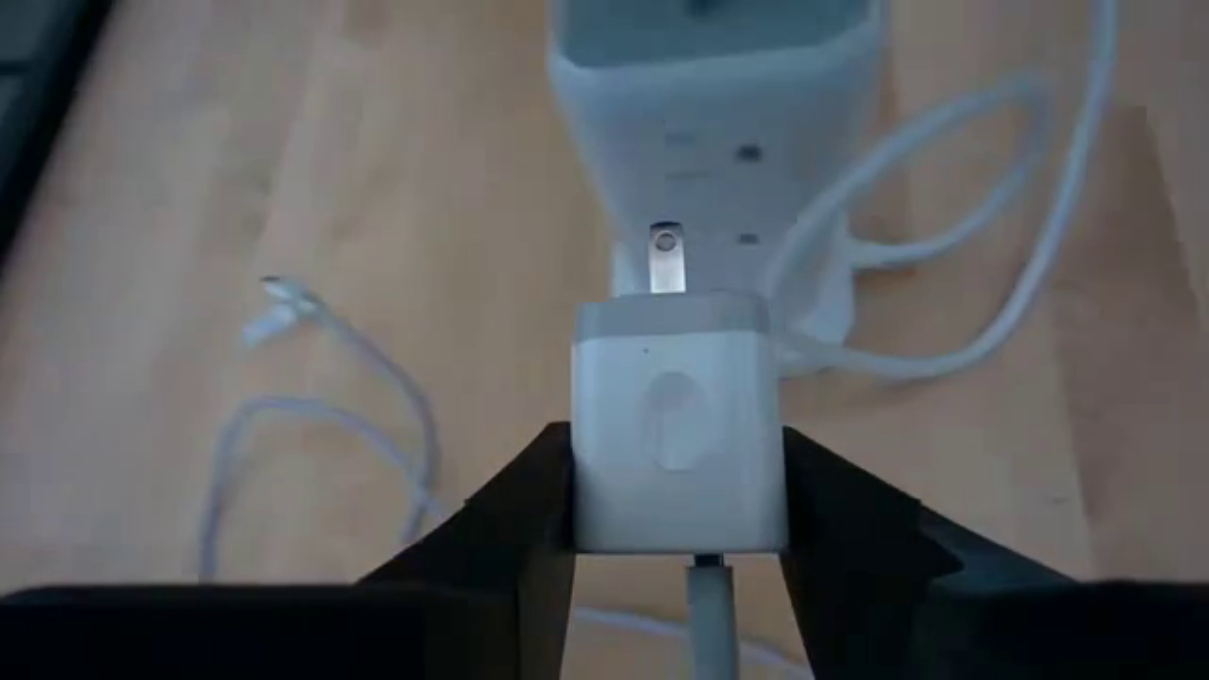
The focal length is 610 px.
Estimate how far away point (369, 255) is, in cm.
29.1
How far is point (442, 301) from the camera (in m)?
0.274
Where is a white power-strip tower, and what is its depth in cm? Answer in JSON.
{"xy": [718, 95], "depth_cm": 11.3}
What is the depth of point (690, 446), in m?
0.088
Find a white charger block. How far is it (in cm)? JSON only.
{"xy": [675, 425], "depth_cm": 8.9}
